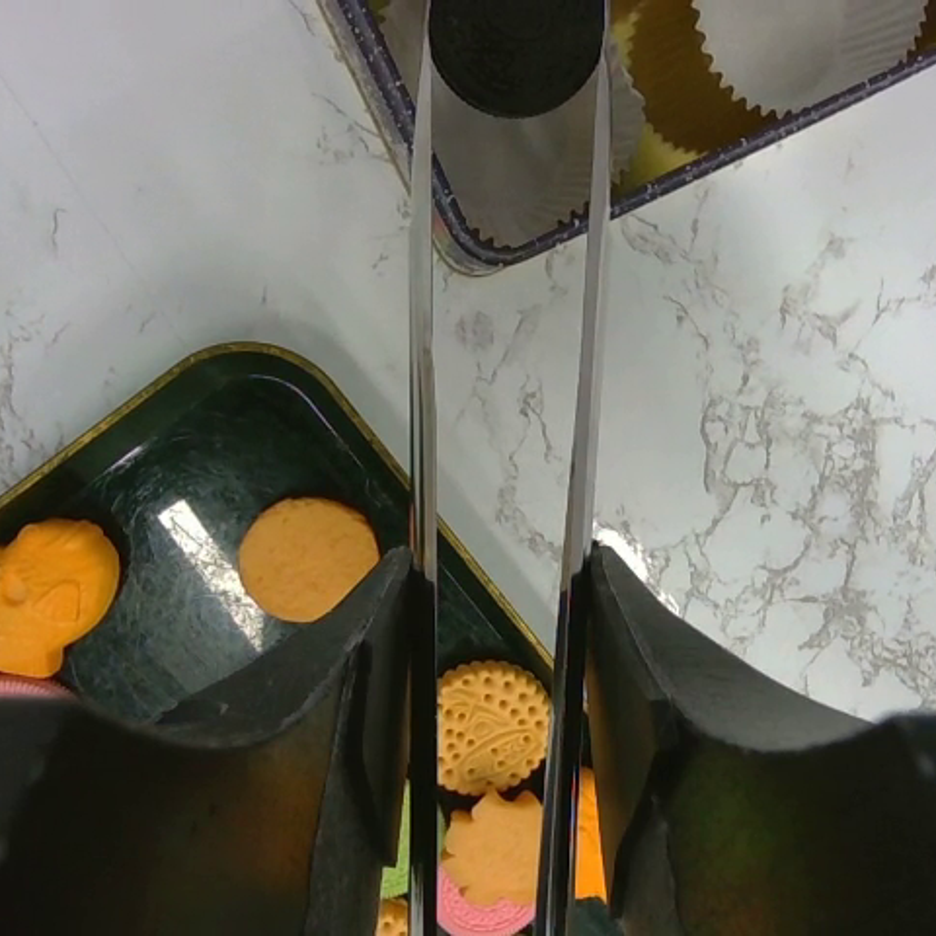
Prompt: Would a block dropped immediately to the image-left of the orange cookie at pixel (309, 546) crowd the space between the orange cookie and the paper cup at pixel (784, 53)?
Response: no

Prompt: Drawing a vertical divider line midway between the paper cup and the orange cookie, which side of it is the orange cookie on, left or right?
Response: left

Prompt: Reading the photo row by row from the bottom, which of the paper cup or the orange cookie would you reach first?
Response: the orange cookie

